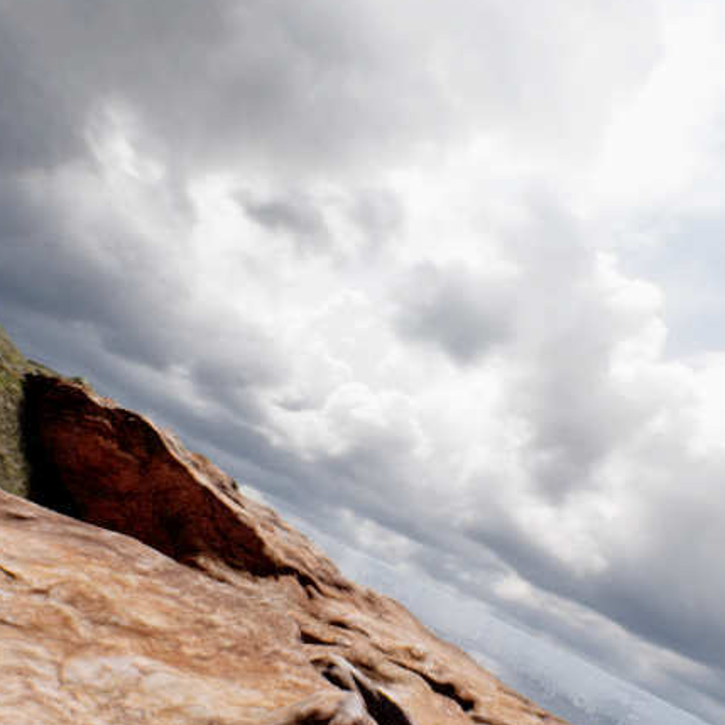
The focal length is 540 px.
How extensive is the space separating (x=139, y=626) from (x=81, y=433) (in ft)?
83.7

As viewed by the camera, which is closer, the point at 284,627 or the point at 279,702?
the point at 279,702

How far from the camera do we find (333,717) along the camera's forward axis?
14953 millimetres

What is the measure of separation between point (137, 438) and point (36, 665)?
29.2m

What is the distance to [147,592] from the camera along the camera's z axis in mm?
23304

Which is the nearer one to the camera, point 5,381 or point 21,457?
point 21,457

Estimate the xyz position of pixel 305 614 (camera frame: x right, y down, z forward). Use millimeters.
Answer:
(-4427, 20004, 41199)

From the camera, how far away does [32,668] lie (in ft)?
48.6

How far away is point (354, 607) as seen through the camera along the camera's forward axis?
46.9 metres

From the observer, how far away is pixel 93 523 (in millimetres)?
38406

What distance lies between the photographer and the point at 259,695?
18709mm

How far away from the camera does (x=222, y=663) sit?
2010cm

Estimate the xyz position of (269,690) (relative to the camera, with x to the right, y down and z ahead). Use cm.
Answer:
(-344, 1234, 1941)

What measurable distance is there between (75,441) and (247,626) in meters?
24.7

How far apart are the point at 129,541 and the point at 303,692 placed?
501 inches

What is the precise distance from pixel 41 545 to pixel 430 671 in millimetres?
25034

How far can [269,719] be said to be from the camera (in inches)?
628

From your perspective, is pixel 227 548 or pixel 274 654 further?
pixel 227 548

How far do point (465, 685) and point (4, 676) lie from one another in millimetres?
30080

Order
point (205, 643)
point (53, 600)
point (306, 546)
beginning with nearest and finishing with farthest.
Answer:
point (53, 600)
point (205, 643)
point (306, 546)

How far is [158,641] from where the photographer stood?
1986 centimetres

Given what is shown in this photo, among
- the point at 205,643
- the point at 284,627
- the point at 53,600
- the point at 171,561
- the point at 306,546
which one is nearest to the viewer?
the point at 53,600

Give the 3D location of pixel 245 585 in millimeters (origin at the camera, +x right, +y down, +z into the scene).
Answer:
(-8660, 16986, 39864)
